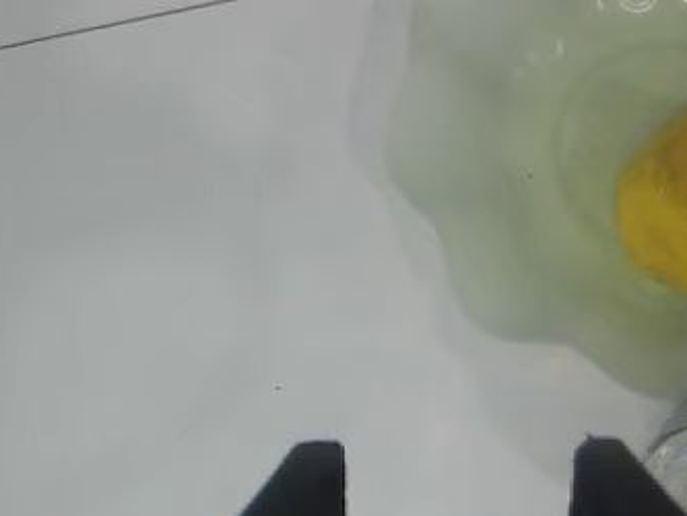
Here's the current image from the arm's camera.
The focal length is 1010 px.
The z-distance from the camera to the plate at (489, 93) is 43.7 centimeters.
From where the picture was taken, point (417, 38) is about 41.3 centimeters away.
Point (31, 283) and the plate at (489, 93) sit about 23.6 centimeters from each other.
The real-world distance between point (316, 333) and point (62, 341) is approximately 12.3 centimeters.
